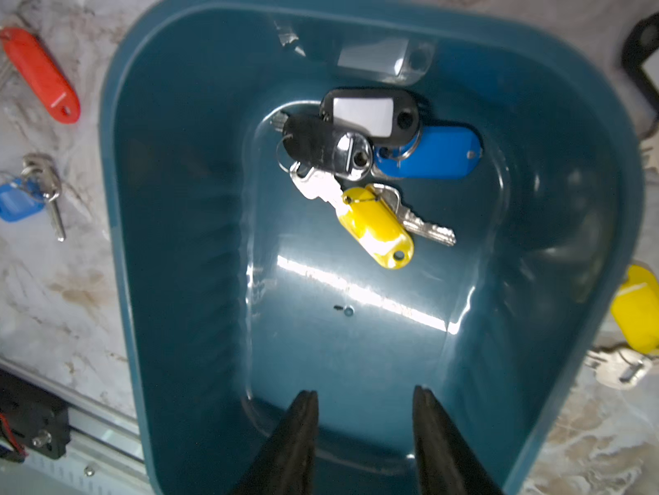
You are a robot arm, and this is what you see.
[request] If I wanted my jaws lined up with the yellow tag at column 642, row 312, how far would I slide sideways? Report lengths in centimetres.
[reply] 13.6 cm right.
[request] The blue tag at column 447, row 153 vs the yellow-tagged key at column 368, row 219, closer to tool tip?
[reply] The yellow-tagged key.
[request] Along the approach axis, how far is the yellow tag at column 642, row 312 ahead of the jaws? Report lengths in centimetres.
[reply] Approx. 4.8 cm.
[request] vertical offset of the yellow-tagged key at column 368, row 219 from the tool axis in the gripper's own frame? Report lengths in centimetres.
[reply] 3.7 cm up.
